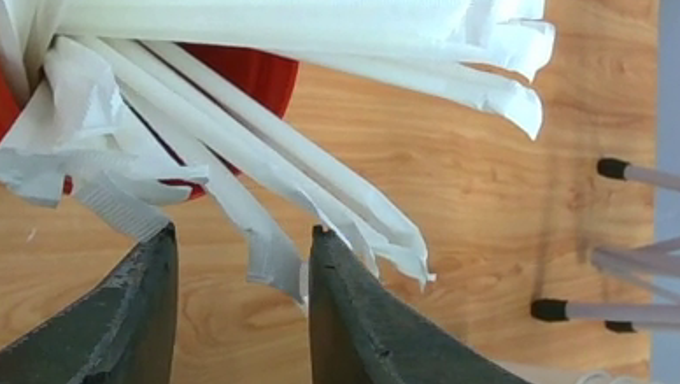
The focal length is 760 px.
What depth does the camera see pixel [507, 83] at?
8.1 inches.
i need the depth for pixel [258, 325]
17.0 inches.
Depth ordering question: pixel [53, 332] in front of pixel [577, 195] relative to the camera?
Yes.
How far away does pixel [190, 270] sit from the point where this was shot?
15.5 inches.
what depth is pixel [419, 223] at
21.2 inches.
